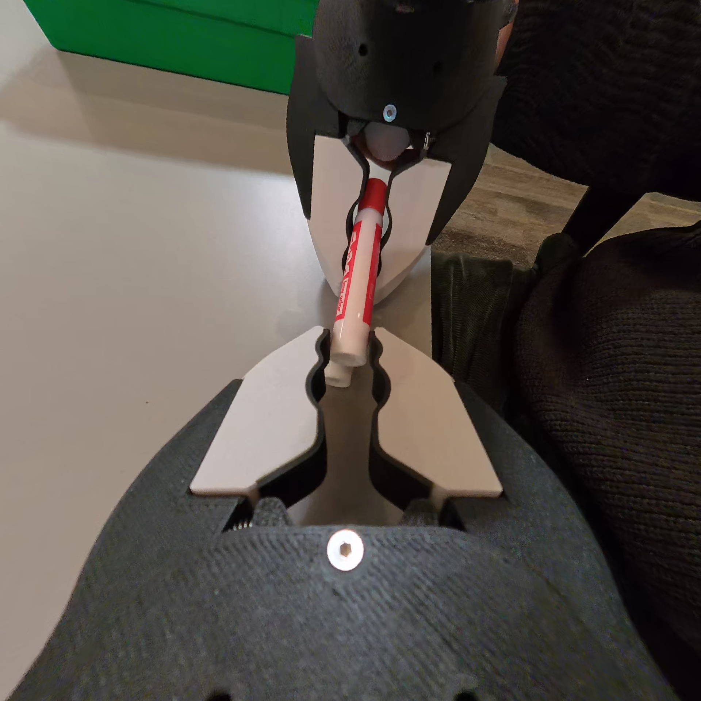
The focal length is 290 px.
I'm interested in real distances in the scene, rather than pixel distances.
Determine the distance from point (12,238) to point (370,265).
roughly 24.4 centimeters
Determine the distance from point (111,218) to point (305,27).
roughly 24.7 centimeters
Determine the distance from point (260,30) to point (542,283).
roughly 35.8 centimeters
